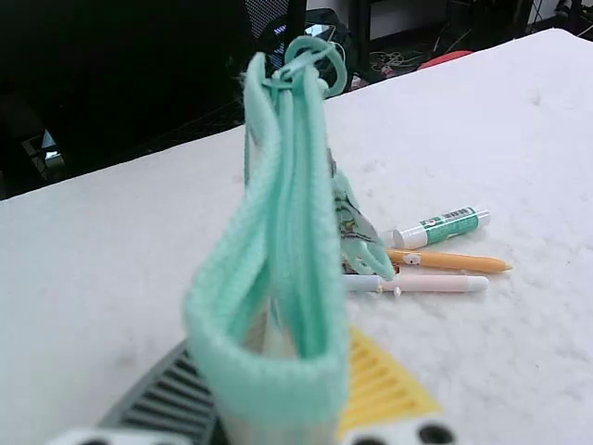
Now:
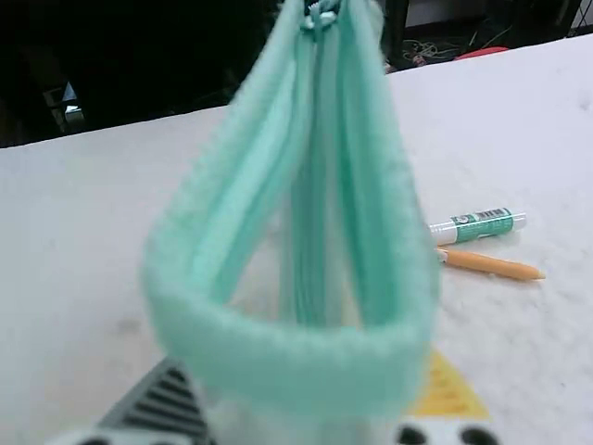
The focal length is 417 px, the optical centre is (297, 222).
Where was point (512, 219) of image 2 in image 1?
[477, 216]
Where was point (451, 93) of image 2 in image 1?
[412, 103]
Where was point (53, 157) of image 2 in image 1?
[38, 206]
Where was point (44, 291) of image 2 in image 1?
[41, 337]
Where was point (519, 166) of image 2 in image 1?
[480, 166]
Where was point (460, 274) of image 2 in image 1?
[433, 274]
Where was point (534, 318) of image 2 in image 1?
[505, 307]
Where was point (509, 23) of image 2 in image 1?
[469, 26]
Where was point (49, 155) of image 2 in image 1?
[34, 205]
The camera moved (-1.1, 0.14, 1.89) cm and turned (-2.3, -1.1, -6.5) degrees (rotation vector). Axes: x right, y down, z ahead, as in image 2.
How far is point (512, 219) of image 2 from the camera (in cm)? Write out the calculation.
Same point in image 1: (477, 216)
Lens distortion: small
With the camera's turn undone = (477, 216) rotated by (2.3, 1.1, 6.5) degrees = (487, 220)
Shift in x = 487 - 512 = -25 px
Pixels from centre = 487 - 297 = 190 px
Depth = (focal length * move right - pixels from centre * move ahead) / shift = (417 * (-1.1) - 190 * 1.89) / (-25) = (-458.7 - 359.1) / (-25) = -817.8 / (-25) = 32.7 cm
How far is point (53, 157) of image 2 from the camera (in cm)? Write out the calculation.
Same point in image 1: (38, 206)
Lens distortion: small
With the camera's turn undone = (38, 206) rotated by (2.3, 1.1, 6.5) degrees = (52, 161)
Shift in y = 161 - 157 = 4 px, too small to triangulate
Depth by eye: about 42.7 cm
